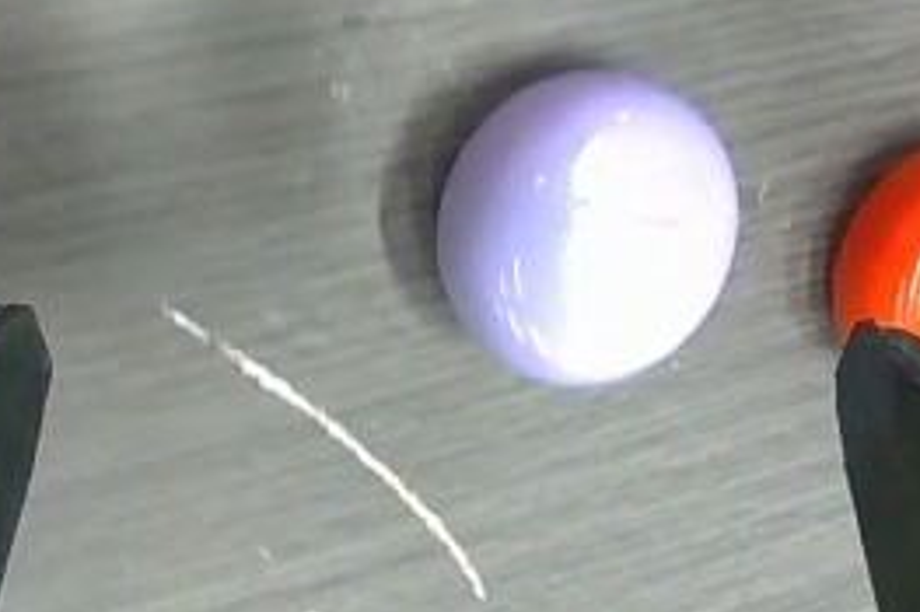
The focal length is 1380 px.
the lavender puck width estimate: 5 cm
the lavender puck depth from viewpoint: 20 cm
